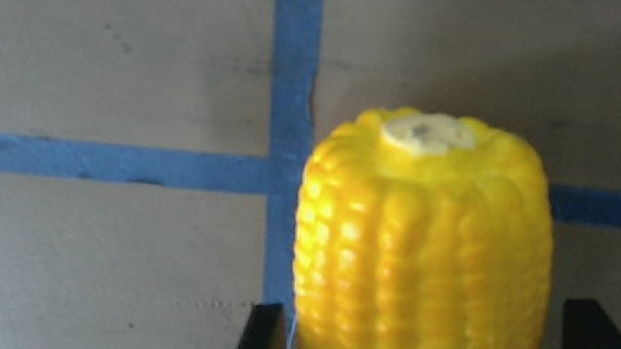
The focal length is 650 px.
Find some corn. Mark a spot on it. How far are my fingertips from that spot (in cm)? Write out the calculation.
Where the fingertips would meet: pixel (421, 333), depth ≈ 16.0 cm
Corn: pixel (425, 236), depth ≈ 11.4 cm
Ahead = object depth - fingertip depth = 11.4 - 16.0 = -4.6 cm
Right of the fingertips ≈ -0.3 cm
Down from the fingertips ≈ -3.4 cm
Total distance = √(ahead² + right² + down²) = √((-4.6)² + (-0.3)² + (-3.4)²) = 5.7 cm
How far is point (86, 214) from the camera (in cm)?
16.1
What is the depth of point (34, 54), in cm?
14.6
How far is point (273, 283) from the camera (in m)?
0.17
